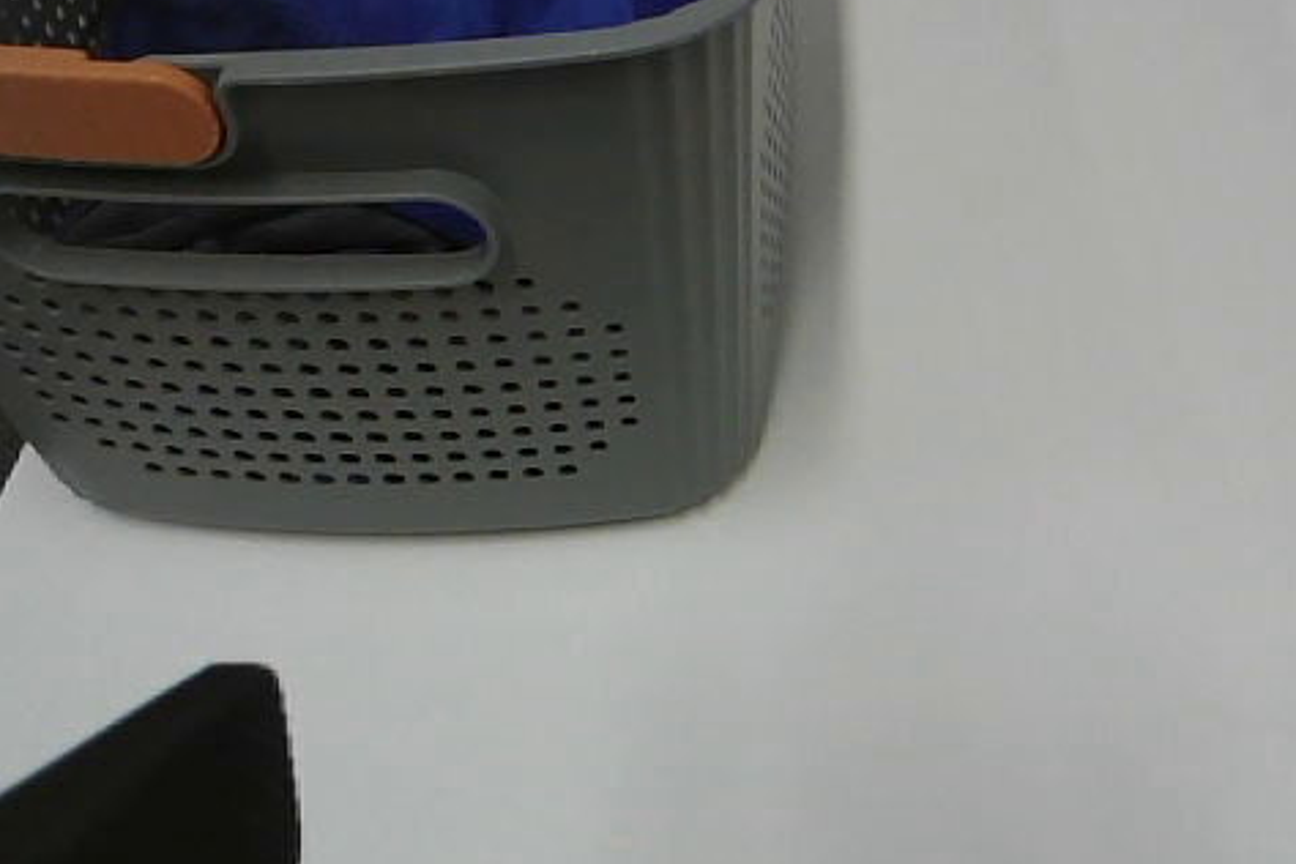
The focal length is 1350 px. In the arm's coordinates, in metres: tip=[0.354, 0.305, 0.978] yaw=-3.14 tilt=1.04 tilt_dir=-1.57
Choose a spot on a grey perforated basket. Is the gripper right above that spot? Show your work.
Grey perforated basket: pixel (395, 378)
Where the gripper would land: below the image
Offset right in the image ≈ -0.111 m
Offset up in the image ≈ 0.180 m
Image right, in the arm's axes = (cos(yaw), sin(yaw)) = (cos(-3.14), sin(-3.14)) = (-1.000, -0.002)
Image up, in the arm's axes = (-sin(yaw), cos(yaw)) = (0.002, -1.000)
Move = offset right × image right + offset up × image up = -0.111 × (-1.000, -0.002) + 0.180 × (0.002, -1.000) = (0.111, -0.180) m
Target = tip + move = (0.354, 0.305) + (0.111, -0.180) = (0.465, 0.125) m
Length of the move = √(0.111² + (-0.180)²) = 0.211 m
Lined up (within 0.02 m)? 0.211 ≥ 0.02, so no
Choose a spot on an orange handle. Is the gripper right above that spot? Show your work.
Orange handle: pixel (77, 102)
Where the gripper would land: below the image
Offset right in the image ≈ -0.153 m
Offset up in the image ≈ 0.174 m
Image right, in the arm's axes = (cos(yaw), sin(yaw)) = (cos(-3.14), sin(-3.14)) = (-1.000, -0.002)
Image up, in the arm's axes = (-sin(yaw), cos(yaw)) = (0.002, -1.000)
Move = offset right × image right + offset up × image up = -0.153 × (-1.000, -0.002) + 0.174 × (0.002, -1.000) = (0.153, -0.174) m
Target = tip + move = (0.354, 0.305) + (0.153, -0.174) = (0.507, 0.131) m
Length of the move = √(0.153² + (-0.174)²) = 0.232 m
Lined up (within 0.02 m)? 0.232 ≥ 0.02, so no
